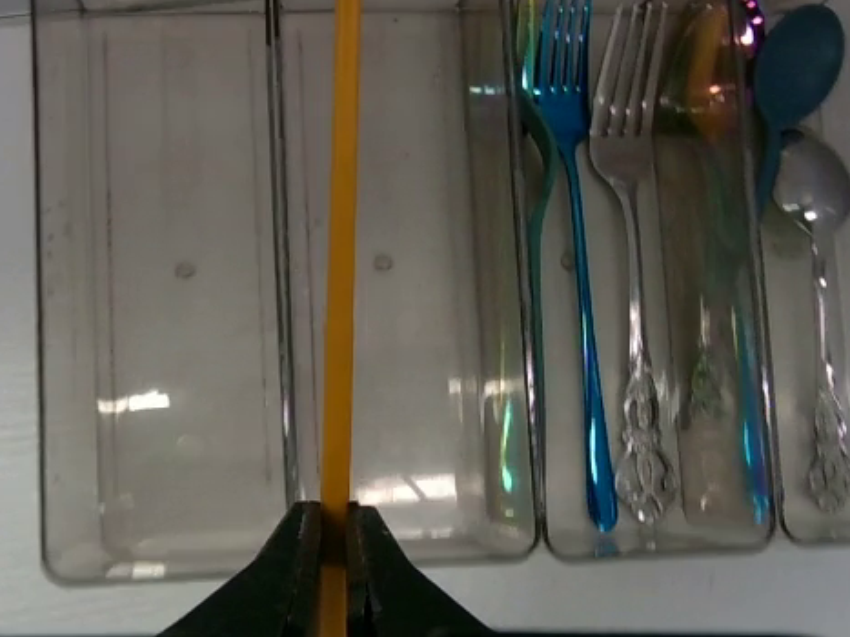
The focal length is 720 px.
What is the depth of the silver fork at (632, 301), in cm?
30.0
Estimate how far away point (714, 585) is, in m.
0.291
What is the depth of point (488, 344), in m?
0.289
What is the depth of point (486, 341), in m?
0.289
